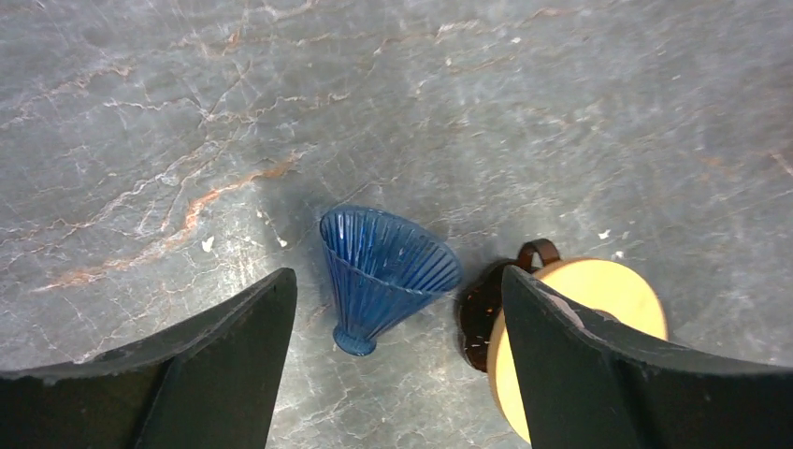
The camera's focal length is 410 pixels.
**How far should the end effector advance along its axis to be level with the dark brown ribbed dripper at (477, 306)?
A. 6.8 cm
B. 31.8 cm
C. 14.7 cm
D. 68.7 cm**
A. 6.8 cm

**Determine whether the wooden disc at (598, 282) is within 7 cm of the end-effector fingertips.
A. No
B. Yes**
A. No

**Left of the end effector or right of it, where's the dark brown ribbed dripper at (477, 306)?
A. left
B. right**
B. right

